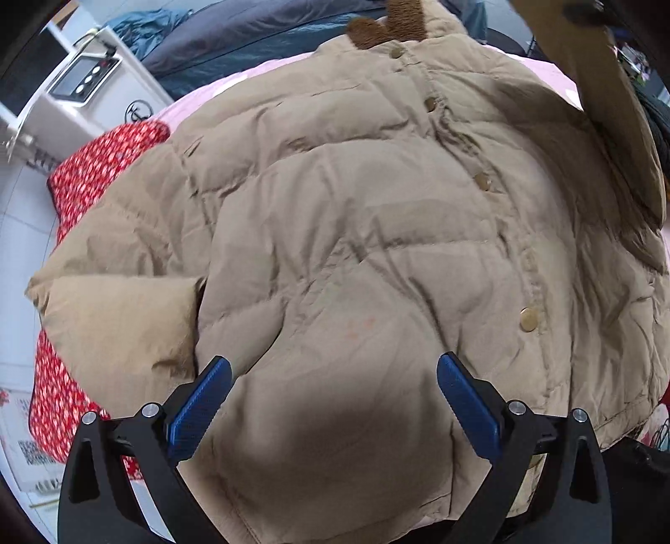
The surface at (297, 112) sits 8.0 inches from the camera.
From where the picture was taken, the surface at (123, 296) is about 5.1 inches away.
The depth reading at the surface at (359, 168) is 6.9 inches.
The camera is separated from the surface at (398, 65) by 8.5 inches.
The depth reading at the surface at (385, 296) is 6.0 inches.
